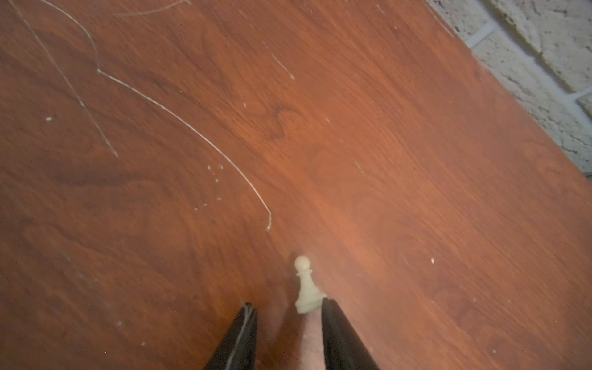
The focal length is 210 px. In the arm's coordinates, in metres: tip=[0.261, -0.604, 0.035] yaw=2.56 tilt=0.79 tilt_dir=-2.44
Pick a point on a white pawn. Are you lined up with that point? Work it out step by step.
White pawn: pixel (306, 285)
Going straight down, the gripper lands at: (286, 300)
Error right in the picture ≈ 0.009 m
Error up in the picture ≈ 0.007 m
Picture right, in the arm's axes = (cos(yaw), sin(yaw)) = (cos(2.56), sin(2.56)) = (-0.836, 0.549)
Picture up, in the arm's axes = (-sin(yaw), cos(yaw)) = (-0.549, -0.836)
Move = error right · picture right + error up · picture up = 0.009 · (-0.836, 0.549) + 0.007 · (-0.549, -0.836) = (-0.011, -0.001) m
Target = tip + move = (0.261, -0.604) + (-0.011, -0.001) = (0.250, -0.605) m
Distance to move = √((-0.011)² + (-0.001)²) = 0.011 m
Lined up (within 0.02 m)? 0.011 < 0.02, so yes
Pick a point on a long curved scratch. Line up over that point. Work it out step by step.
Long curved scratch: pixel (192, 128)
Going straight down, the gripper lands at: (286, 300)
Error right in the picture ≈ -0.053 m
Error up in the picture ≈ 0.081 m
Picture right, in the arm's axes = (cos(yaw), sin(yaw)) = (cos(2.56), sin(2.56)) = (-0.836, 0.549)
Picture up, in the arm's axes = (-sin(yaw), cos(yaw)) = (-0.549, -0.836)
Move = error right · picture right + error up · picture up = -0.053 · (-0.836, 0.549) + 0.081 · (-0.549, -0.836) = (0.000, -0.097) m
Target = tip + move = (0.261, -0.604) + (0.000, -0.097) = (0.261, -0.701) m
Distance to move = √(0.000² + (-0.097)²) = 0.097 m
Lined up before the move (within 0.02 m)? 0.097 ≥ 0.02, so no
